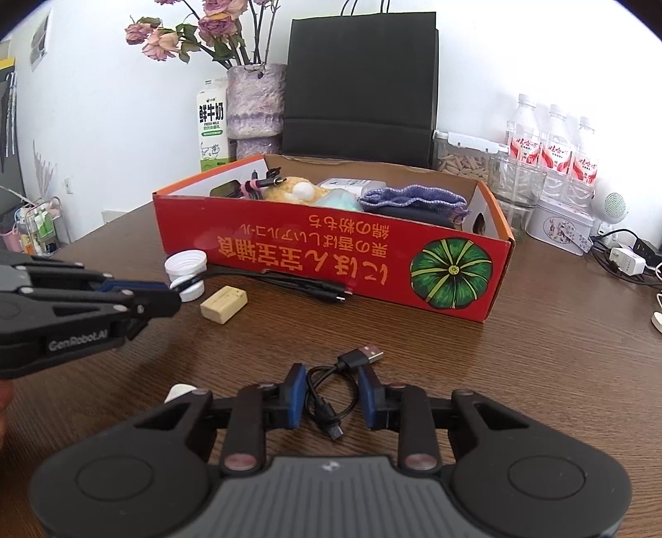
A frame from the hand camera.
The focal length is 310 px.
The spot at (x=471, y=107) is 17.9 cm above the table.
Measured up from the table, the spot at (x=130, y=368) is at 0.0 cm.
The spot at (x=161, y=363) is 0.0 cm above the table.
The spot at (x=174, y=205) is 6.1 cm above the table.
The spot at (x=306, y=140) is 8.6 cm above the table.
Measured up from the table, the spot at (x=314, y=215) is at 6.4 cm.
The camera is 13.8 cm above the table.
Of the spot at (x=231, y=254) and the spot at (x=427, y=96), the spot at (x=231, y=254) is lower.
